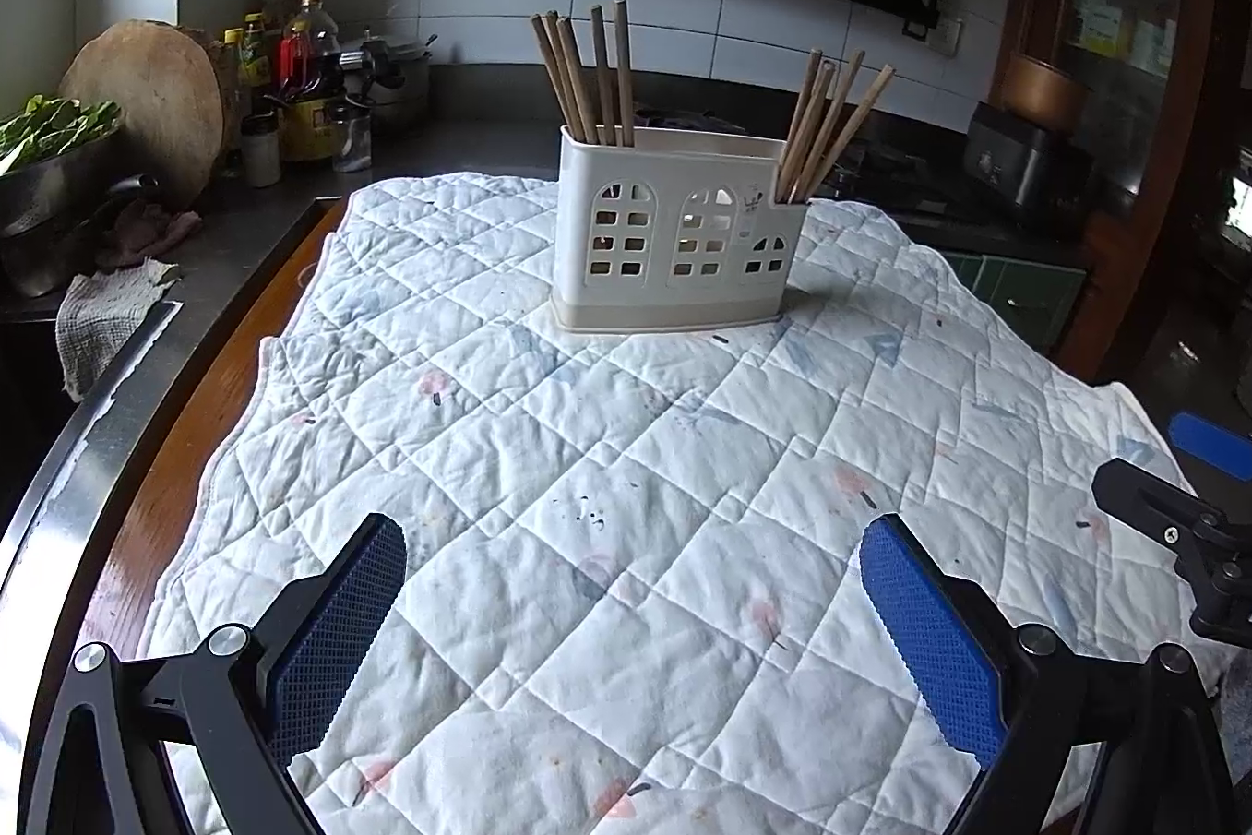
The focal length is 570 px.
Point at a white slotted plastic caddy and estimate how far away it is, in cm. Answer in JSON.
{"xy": [671, 231], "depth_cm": 39.1}
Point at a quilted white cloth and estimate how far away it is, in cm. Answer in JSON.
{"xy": [635, 660], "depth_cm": 21.9}
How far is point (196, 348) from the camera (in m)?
0.38
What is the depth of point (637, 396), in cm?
36.6
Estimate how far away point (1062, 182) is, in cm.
93.9
